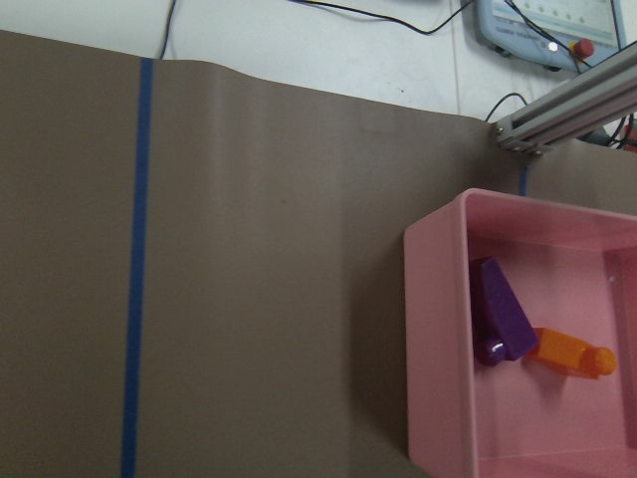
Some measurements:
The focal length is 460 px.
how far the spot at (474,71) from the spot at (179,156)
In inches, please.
18.9 inches
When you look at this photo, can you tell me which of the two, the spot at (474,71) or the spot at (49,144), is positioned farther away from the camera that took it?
the spot at (474,71)
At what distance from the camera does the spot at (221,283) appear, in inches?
15.1 inches
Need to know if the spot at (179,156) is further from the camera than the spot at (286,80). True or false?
false
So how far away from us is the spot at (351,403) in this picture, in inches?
16.0 inches
